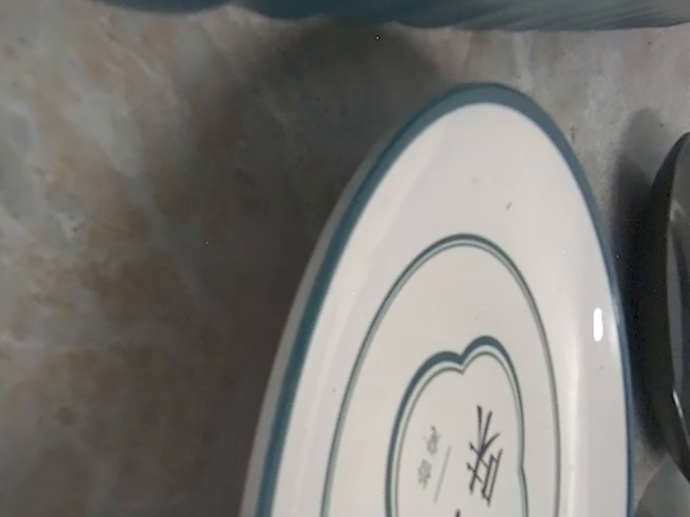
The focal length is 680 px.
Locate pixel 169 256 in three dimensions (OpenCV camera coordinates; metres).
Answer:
(-0.029, 0.000, 0.108)

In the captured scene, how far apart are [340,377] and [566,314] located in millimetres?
104

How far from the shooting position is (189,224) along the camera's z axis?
112 mm

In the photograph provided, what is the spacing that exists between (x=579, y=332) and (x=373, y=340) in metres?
0.10

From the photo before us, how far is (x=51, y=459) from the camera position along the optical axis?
0.09 metres

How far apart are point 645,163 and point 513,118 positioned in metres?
0.19

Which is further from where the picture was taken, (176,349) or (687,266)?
(687,266)

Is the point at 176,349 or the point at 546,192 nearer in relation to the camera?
the point at 176,349

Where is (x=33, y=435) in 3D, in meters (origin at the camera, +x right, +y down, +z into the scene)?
(-0.043, 0.023, 0.088)

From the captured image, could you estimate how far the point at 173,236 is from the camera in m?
0.11

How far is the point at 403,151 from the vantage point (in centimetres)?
12.5

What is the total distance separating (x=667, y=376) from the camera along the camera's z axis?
275mm

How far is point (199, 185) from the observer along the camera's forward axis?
0.377ft

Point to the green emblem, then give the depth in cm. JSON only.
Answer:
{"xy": [457, 454], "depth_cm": 16.2}

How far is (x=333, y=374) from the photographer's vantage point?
0.12m

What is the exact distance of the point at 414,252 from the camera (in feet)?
0.46

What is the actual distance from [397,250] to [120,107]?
0.193 ft
